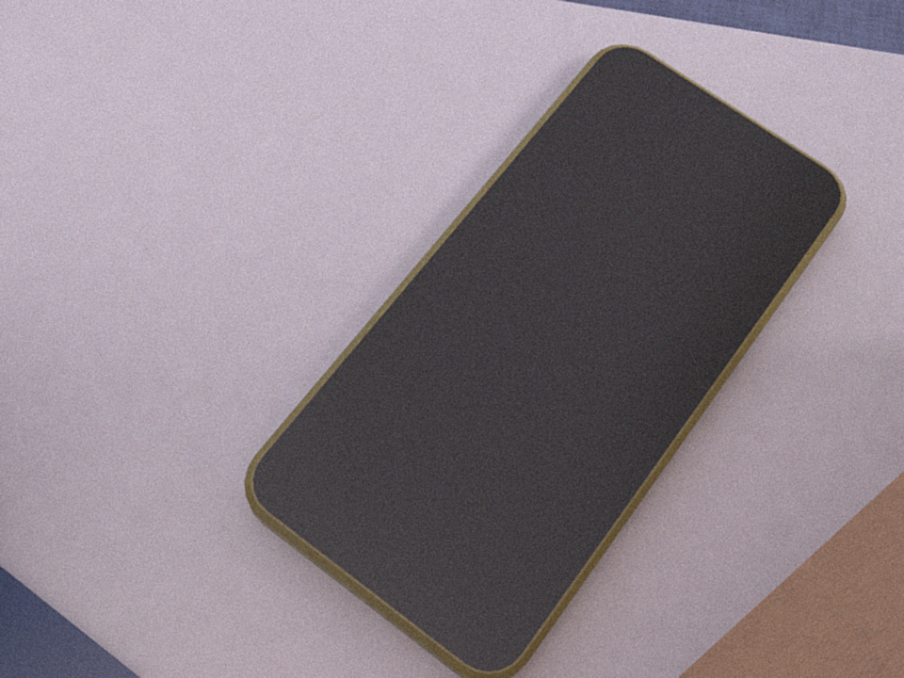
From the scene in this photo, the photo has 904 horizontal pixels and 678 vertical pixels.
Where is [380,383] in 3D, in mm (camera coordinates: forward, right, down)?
(280, -16, 10)

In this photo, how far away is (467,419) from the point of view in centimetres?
27.8

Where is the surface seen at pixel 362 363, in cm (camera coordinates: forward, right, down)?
(28.1, -2.0, 0.6)

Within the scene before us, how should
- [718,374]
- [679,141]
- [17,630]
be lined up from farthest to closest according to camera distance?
[679,141], [718,374], [17,630]

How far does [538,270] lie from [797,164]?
0.07 meters

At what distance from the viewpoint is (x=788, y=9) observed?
1.48 metres

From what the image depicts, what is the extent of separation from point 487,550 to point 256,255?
90mm

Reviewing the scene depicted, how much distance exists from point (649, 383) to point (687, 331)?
16mm

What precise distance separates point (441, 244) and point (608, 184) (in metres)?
0.04

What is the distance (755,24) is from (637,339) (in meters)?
1.27

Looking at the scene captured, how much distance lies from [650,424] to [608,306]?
29 mm

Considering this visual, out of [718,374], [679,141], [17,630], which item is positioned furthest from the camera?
[679,141]

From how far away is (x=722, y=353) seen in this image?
0.941 feet

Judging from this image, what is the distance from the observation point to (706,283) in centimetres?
29.3

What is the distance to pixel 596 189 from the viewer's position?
30.1 centimetres

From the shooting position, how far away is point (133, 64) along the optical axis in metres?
0.32

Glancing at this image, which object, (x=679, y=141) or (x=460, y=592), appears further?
(x=679, y=141)

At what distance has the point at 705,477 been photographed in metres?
0.28

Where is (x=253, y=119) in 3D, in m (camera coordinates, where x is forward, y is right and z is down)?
(0.312, -0.049, -0.055)

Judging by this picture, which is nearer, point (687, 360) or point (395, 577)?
point (395, 577)

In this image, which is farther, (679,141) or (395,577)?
(679,141)

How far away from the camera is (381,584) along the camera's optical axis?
263 millimetres

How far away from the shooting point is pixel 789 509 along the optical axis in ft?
0.93
